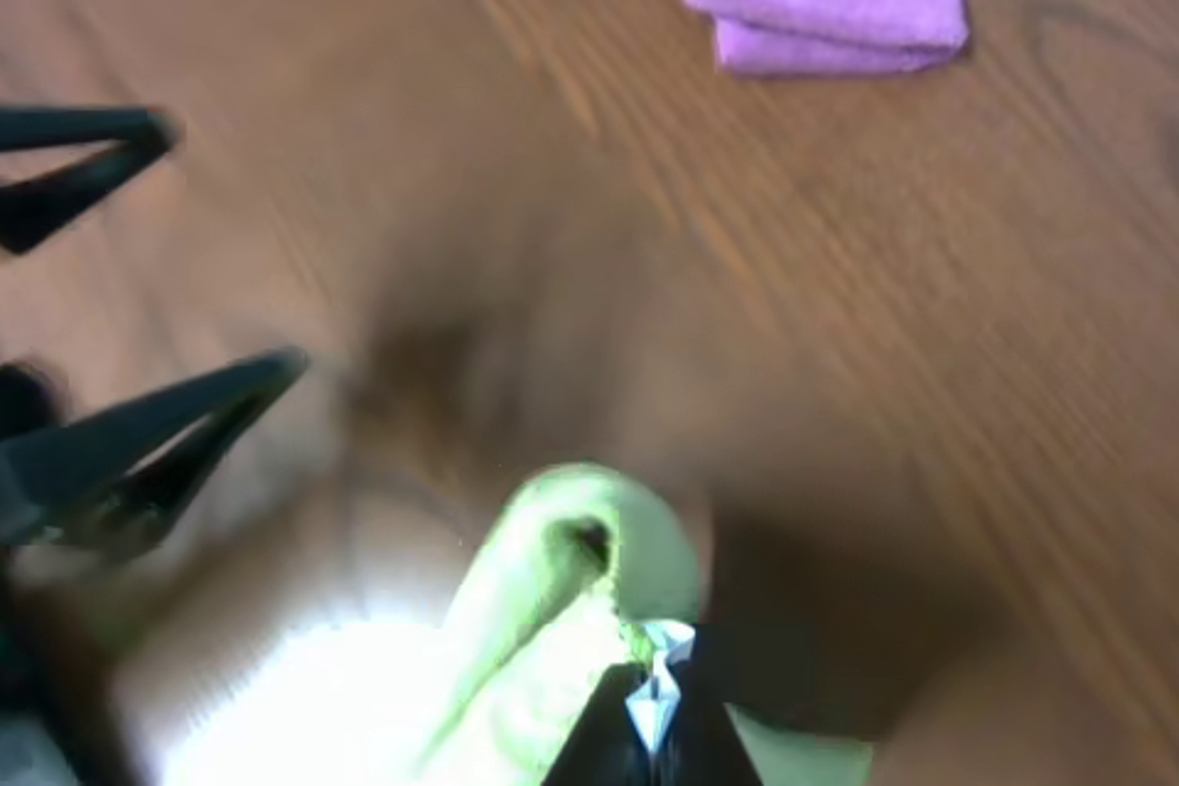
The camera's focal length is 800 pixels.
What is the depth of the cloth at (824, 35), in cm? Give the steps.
Physical span ≈ 13.3 cm
Endpoints: (715, 35), (966, 35)
Span in pixels = 966 - 715 = 251 px
Distance from the camera = focal length × physical span / span in pixels = 800 × 13.3 / 251 = 42.4 cm
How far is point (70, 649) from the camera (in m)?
0.390
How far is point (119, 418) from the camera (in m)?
0.211
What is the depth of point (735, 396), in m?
0.407
